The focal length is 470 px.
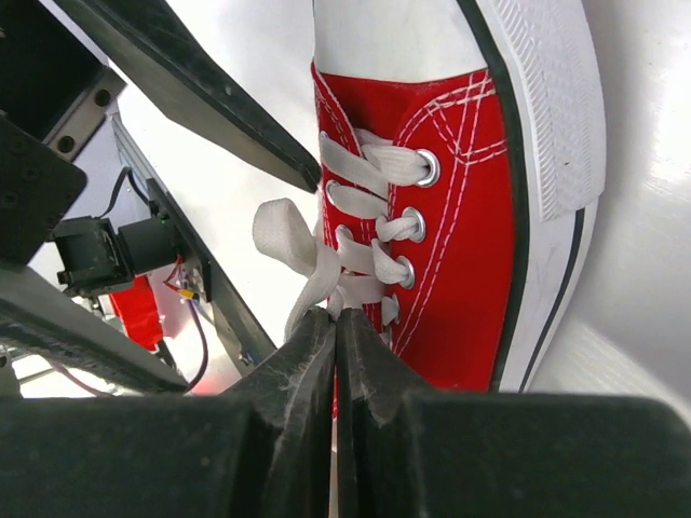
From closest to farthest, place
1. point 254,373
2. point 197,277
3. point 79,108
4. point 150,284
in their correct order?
point 254,373 → point 79,108 → point 197,277 → point 150,284

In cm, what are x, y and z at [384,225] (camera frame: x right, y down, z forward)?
(1.1, -1.0, 13.6)

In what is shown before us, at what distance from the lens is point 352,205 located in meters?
0.15

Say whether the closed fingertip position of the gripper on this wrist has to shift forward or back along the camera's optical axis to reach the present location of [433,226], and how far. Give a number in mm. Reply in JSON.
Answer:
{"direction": "back", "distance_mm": 25}

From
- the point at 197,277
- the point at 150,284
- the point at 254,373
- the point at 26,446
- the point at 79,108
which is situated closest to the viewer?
the point at 26,446

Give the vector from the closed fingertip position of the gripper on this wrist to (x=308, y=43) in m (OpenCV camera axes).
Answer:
(-0.015, -0.120, 0.070)

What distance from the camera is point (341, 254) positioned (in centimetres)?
15.6

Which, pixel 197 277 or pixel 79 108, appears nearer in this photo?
pixel 79 108

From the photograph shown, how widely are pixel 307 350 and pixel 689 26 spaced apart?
10.9cm

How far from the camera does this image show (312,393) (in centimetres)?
8.2

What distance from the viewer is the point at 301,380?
0.09 metres

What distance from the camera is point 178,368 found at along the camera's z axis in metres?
1.10

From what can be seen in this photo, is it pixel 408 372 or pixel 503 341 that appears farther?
pixel 503 341

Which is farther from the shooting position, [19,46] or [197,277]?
[197,277]

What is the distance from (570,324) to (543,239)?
4.5cm

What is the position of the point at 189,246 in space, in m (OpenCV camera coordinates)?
(-0.179, -0.014, 0.534)

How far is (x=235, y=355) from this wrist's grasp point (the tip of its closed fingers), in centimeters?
42.2

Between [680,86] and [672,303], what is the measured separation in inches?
2.14

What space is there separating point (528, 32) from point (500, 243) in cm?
4.9

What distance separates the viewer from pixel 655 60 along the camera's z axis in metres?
0.11

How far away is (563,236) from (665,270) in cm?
2.8

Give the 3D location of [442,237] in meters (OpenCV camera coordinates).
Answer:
(0.026, -0.006, 0.124)

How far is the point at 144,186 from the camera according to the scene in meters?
0.68

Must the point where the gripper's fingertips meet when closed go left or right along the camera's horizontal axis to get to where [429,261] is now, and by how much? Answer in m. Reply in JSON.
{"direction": "right", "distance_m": 0.026}

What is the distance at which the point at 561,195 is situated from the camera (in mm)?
114

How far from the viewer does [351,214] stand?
15.3 cm

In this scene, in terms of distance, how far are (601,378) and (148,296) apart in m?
1.03
